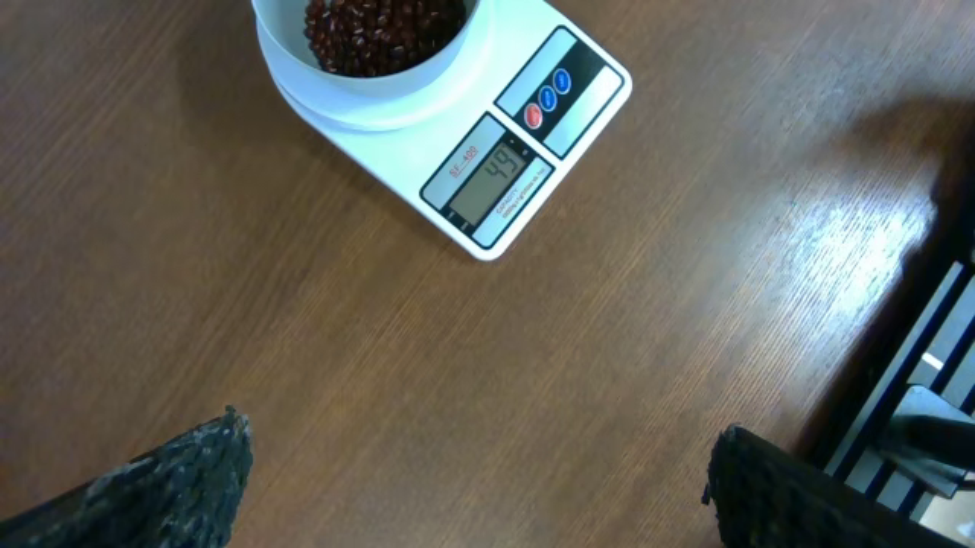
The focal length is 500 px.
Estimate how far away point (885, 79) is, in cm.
32.9
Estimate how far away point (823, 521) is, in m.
0.068
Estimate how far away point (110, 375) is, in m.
0.311
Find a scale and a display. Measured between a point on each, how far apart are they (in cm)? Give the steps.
Scale: at (473, 145), depth ≈ 30.3 cm
Display: at (503, 166), depth ≈ 30.5 cm
Difference in the image plane ≈ 2.3 cm
Depth difference = 30.5 - 30.3 = 0.2 cm
Total distance = √(difference in the image plane² + depth difference²) = √(2.3² + 0.2²) = 2.3 cm
